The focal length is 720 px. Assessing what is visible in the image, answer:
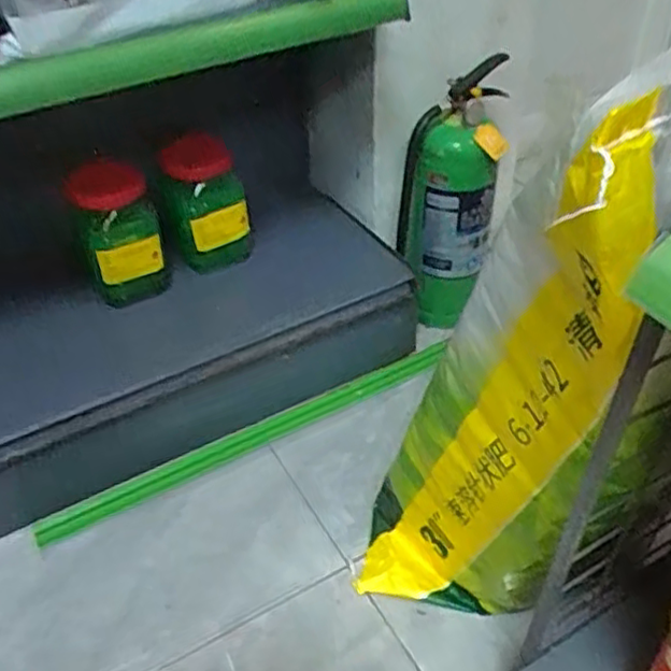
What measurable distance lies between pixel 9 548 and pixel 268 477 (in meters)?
0.33

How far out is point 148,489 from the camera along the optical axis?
3.150 feet

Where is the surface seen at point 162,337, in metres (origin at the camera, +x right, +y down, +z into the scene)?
(-0.220, 0.002, 0.913)

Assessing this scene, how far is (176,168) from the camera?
34.87 inches

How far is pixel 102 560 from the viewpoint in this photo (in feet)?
2.92

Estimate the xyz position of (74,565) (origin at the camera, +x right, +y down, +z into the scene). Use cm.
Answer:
(-32.5, 28.6, 89.3)

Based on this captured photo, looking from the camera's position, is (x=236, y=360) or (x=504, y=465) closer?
(x=504, y=465)

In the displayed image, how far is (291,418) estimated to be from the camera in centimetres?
103.6

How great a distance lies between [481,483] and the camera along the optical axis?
0.68 metres

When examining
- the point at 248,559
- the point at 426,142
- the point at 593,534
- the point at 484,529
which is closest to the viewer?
the point at 593,534

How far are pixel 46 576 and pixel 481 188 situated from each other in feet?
2.53

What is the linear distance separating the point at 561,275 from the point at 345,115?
2.066 ft

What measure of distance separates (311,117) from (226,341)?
1.109 ft

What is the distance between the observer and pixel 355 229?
0.97m

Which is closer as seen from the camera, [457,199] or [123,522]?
[123,522]

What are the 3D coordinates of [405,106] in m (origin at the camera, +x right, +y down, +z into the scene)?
(0.105, -0.341, 1.069)

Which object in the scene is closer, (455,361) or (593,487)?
(593,487)

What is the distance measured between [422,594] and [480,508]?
0.19 meters

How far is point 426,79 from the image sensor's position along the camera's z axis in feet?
3.44

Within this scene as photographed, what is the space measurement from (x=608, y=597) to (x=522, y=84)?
0.69 metres

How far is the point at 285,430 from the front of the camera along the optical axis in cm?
101.9

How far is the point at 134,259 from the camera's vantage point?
92.3 cm

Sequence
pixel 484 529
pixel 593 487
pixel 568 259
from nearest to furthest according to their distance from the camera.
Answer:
pixel 568 259
pixel 593 487
pixel 484 529
